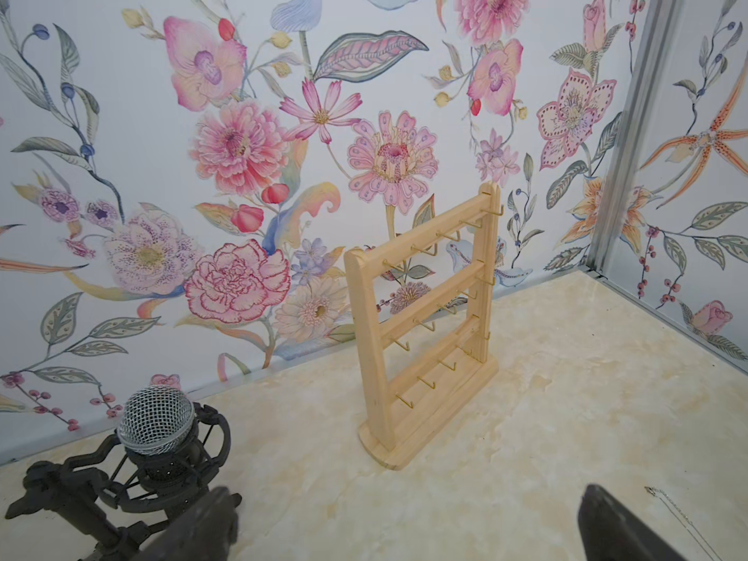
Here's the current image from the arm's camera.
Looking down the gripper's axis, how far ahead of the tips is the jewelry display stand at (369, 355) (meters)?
0.262 meters
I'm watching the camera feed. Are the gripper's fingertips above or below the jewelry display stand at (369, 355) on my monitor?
below
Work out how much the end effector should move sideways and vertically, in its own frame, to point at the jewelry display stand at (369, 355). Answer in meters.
0.043 meters left, 0.132 meters down
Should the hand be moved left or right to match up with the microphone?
left
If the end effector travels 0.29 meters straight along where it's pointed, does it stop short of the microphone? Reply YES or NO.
NO
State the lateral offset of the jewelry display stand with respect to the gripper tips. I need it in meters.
0.043 meters left
